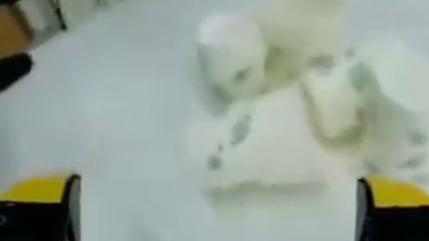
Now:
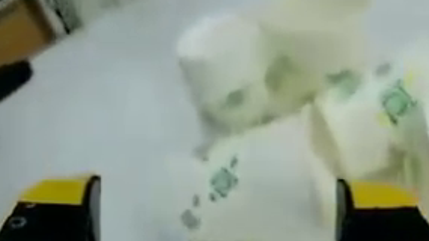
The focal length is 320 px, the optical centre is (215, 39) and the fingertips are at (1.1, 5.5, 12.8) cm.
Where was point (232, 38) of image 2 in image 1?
[239, 31]
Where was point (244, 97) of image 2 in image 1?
[246, 75]
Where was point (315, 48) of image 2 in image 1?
[300, 40]
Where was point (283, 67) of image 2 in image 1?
[274, 54]
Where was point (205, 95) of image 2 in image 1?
[217, 73]
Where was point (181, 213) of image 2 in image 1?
[206, 159]
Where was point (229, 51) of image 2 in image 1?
[237, 41]
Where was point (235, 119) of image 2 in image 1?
[240, 91]
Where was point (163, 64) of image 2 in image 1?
[164, 55]
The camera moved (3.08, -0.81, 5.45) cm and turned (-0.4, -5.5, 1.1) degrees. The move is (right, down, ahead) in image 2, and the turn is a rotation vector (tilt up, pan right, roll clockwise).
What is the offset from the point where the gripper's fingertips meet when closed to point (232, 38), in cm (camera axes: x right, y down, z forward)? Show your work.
In image 1: (239, 31)
Lens distortion: small
Corrected for the turn = (239, 31) rotated by (0.4, 5.5, -1.1) degrees = (270, 28)
Shift in x = 270 - 232 = 38 px
Pixels from centre = 270 - 215 = 55 px
Depth = (focal length × move right - pixels from centre × move ahead) / shift = (320 × 3.08 - 55 × 5.45) / 38 = (985.6 - 299.75) / 38 = 685.85 / 38 = 18.0 cm
Right of the camera = (x - centre x) × depth / focal length = (232 - 215) × 18.0 / 320 = 1.0 cm
Down from the camera = (y - centre y) × depth / focal length = (38 - 39) × 18.0 / 320 = -0.1 cm
From the fingertips = (right, down, depth) - fingertips = (1.0, -0.1, 18.0) - (1.1, 5.5, 12.8) = (-0.1, -5.6, 5.2) cm
Is that point where the fingertips would close? no
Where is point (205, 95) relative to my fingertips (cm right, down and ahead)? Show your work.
In image 1: (217, 73)
Lens distortion: small
Corrected for the turn = (217, 73) rotated by (0.4, 5.5, -1.1) degrees = (248, 71)
Shift in x = 248 - 205 = 43 px
Pixels from centre = 248 - 215 = 33 px
Depth = (focal length × move right - pixels from centre × move ahead) / shift = (320 × 3.08 - 33 × 5.45) / 43 = (985.6 - 179.85) / 43 = 805.75 / 43 = 18.7 cm
Right of the camera = (x - centre x) × depth / focal length = (205 - 215) × 18.7 / 320 = -0.6 cm
Down from the camera = (y - centre y) × depth / focal length = (95 - 39) × 18.7 / 320 = 3.3 cm
From the fingertips = (right, down, depth) - fingertips = (-0.6, 3.3, 18.7) - (1.1, 5.5, 12.8) = (-1.7, -2.2, 5.9) cm
Is that point where the fingertips would close? no
